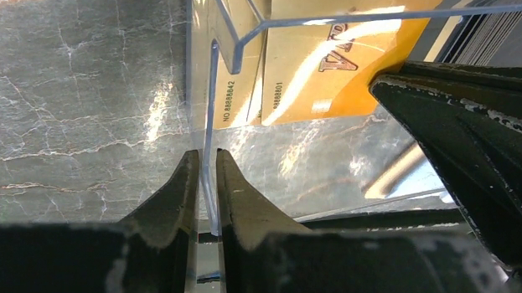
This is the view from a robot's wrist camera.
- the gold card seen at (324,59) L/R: Right
